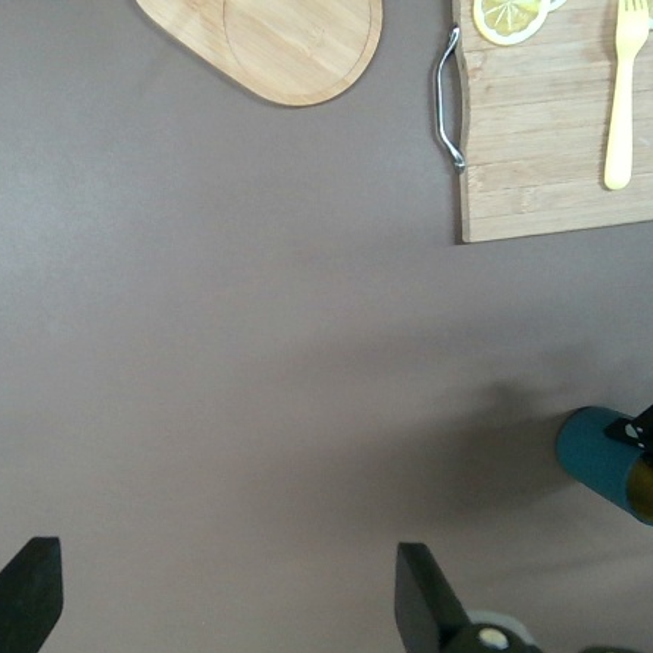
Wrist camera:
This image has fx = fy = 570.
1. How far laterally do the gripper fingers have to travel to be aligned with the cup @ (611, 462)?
Right 30.0 centimeters.
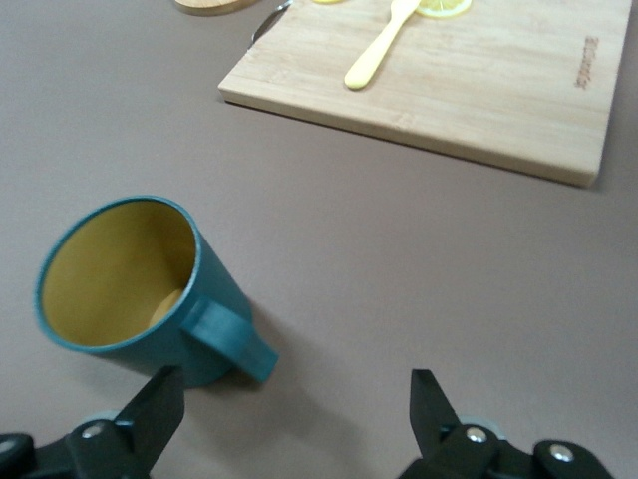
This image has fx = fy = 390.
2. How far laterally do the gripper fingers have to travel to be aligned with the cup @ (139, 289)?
Left 10.7 centimeters.
